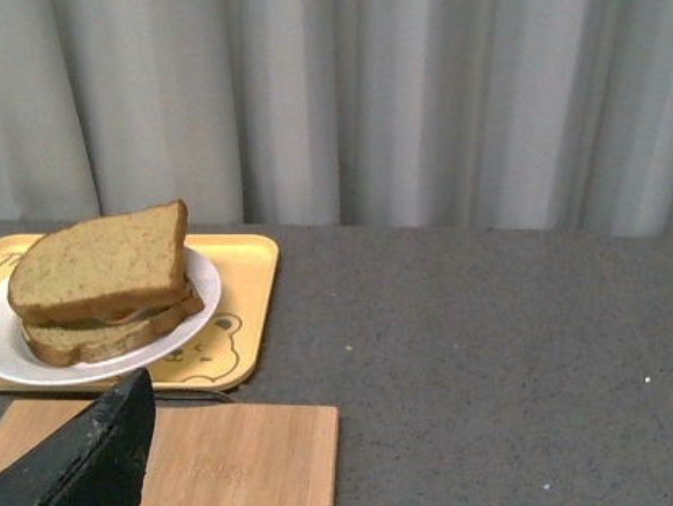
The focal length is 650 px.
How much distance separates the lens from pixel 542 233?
70.7 cm

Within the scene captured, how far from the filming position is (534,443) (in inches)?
17.70

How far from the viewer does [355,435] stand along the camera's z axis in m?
0.46

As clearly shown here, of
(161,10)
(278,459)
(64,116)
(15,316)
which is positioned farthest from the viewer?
(64,116)

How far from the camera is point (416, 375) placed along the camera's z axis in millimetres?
512

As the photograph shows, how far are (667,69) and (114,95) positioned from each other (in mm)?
554

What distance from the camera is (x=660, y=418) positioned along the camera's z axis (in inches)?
18.38

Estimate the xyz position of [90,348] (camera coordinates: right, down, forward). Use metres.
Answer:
(-0.186, 0.073, 0.496)

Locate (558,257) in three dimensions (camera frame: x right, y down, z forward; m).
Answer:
(0.229, 0.005, 0.662)

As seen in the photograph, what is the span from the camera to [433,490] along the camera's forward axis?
0.42 metres

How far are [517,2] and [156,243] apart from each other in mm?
408

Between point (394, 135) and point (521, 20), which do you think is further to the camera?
point (394, 135)

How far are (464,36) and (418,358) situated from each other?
332mm

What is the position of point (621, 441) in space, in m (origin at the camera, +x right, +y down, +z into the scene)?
(0.200, 0.132, 0.450)

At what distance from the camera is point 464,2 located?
24.69 inches

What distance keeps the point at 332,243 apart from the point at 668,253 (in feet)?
1.16

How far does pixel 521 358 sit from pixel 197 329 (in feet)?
0.85

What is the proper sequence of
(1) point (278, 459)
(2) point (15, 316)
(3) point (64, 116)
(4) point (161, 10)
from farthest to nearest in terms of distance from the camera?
(3) point (64, 116) → (4) point (161, 10) → (2) point (15, 316) → (1) point (278, 459)

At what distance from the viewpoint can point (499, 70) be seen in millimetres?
657

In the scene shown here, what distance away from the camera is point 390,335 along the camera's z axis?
0.56 metres

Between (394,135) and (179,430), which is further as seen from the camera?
(394,135)

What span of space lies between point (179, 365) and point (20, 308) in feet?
0.42

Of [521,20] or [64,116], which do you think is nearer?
[521,20]
